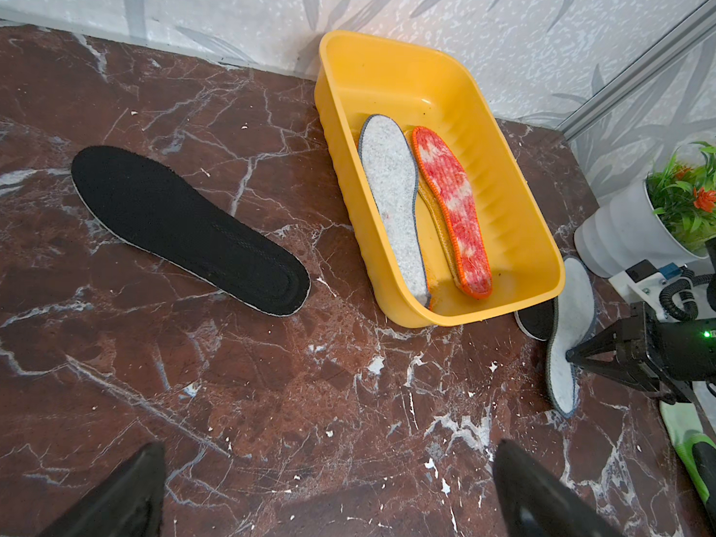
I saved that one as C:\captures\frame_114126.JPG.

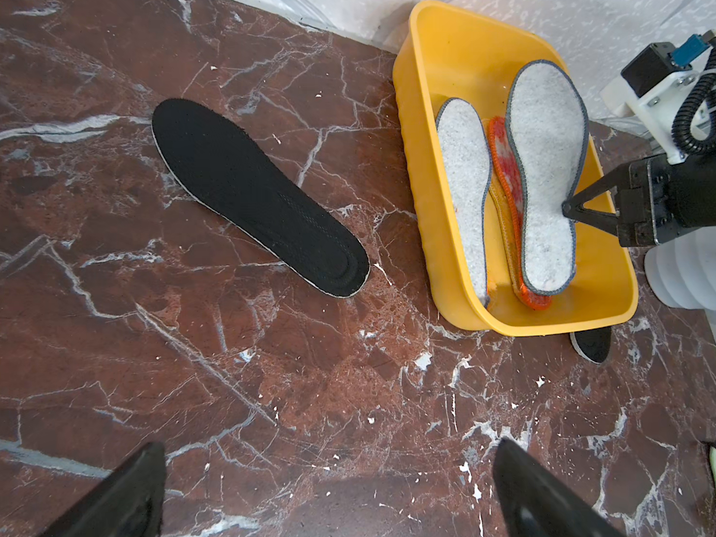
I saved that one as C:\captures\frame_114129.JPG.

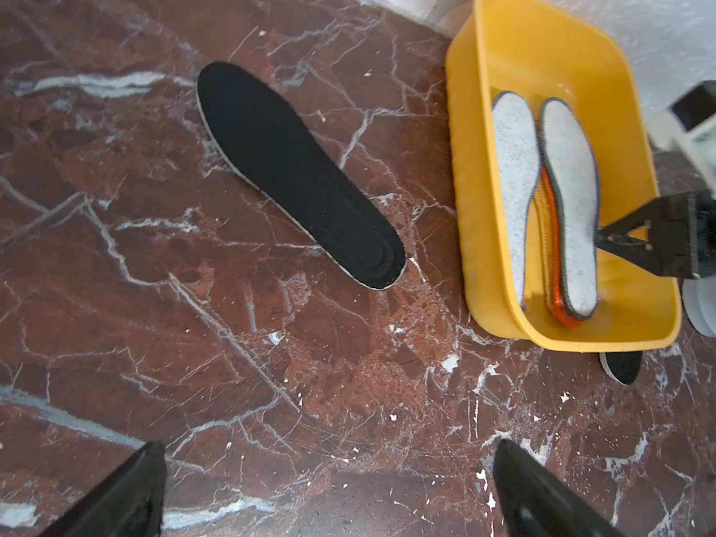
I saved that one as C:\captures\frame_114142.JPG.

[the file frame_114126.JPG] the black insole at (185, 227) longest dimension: 0.238 m
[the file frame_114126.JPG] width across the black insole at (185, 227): 0.069 m
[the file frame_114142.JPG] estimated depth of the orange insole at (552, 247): 0.374 m
